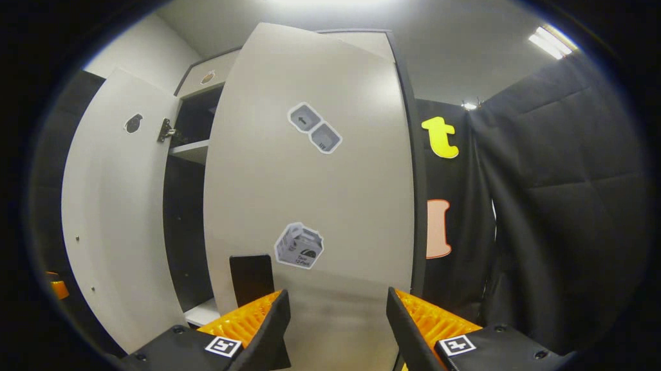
What's the distance to the spot at (x=430, y=144) from the camera position? Use millimeters. Use a full sentence.
From the viewpoint of this photo, the spot at (x=430, y=144) is 955 millimeters away.

Report the depth value at the spot at (x=447, y=240). Use millimeters. Use a full sentence.
The estimated depth of the spot at (x=447, y=240) from the camera is 850 millimeters.

Along the viewing direction, how far away is the spot at (x=196, y=254)? Use millimeters. Use a full sentence.
From where the picture was taken, the spot at (x=196, y=254) is about 445 millimeters away.

I'd like to know the distance between the spot at (x=313, y=208) and the spot at (x=196, y=254). Use millimeters. Use a full sentence.
The estimated distance from the spot at (x=196, y=254) to the spot at (x=313, y=208) is 429 millimeters.

What's the z-distance of the spot at (x=472, y=253) from the camera? Use millimeters. Use a full sentence.
The picture puts the spot at (x=472, y=253) at a depth of 789 millimeters.

Give the depth of the spot at (x=313, y=208) relative to the camera. Use millimeters. Use a full sentence.
The camera sees the spot at (x=313, y=208) at a depth of 253 millimeters.

